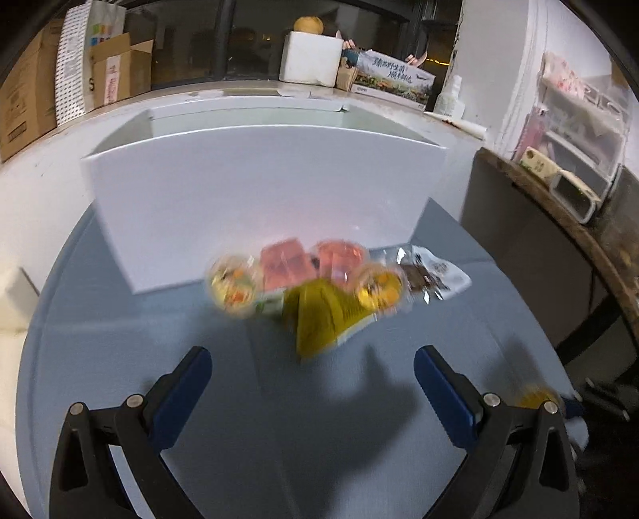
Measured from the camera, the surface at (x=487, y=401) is 6.1 cm away.
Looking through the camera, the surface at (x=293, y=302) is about 14.5 cm away.
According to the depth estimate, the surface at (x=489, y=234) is 69.3 cm from the camera.
